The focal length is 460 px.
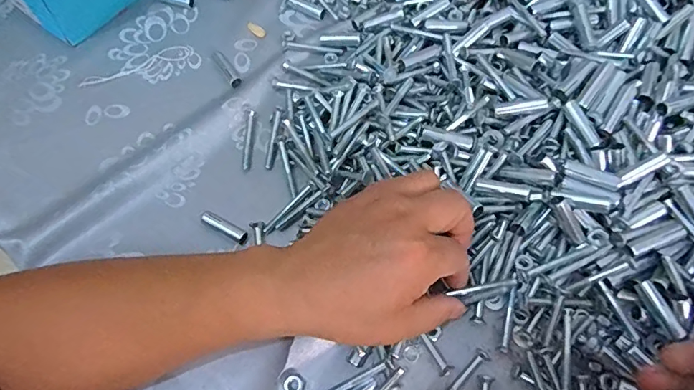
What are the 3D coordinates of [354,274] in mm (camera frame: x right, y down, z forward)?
(4, 46, 263)

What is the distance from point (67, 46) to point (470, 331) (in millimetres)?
454

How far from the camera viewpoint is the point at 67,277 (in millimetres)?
294

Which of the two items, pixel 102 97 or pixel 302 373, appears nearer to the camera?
pixel 302 373

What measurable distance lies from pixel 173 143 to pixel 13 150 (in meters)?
0.149

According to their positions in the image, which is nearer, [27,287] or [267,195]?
[27,287]

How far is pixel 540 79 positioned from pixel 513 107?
48mm

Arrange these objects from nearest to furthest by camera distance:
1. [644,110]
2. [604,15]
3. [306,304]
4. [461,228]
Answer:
[306,304] → [461,228] → [644,110] → [604,15]

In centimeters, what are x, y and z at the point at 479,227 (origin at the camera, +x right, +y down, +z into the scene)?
(9.9, 2.4, 34.7)

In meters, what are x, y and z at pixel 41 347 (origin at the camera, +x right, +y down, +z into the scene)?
(-0.179, 0.089, 0.271)

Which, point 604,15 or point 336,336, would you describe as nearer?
point 336,336

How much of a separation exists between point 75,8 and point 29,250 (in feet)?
0.747

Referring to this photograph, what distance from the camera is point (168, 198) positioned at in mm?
387

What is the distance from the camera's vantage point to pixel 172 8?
470mm

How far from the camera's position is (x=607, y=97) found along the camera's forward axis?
1.163 ft

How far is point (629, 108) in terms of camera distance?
1.157ft

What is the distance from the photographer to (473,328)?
0.337 metres

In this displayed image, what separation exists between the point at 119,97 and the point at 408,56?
0.267 metres

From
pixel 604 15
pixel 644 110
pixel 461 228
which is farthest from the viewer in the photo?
pixel 604 15

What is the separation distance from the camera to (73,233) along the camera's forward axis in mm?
368

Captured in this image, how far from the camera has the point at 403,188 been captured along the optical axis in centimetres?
29.7

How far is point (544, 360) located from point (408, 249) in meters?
0.142

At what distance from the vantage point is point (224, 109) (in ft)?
1.356
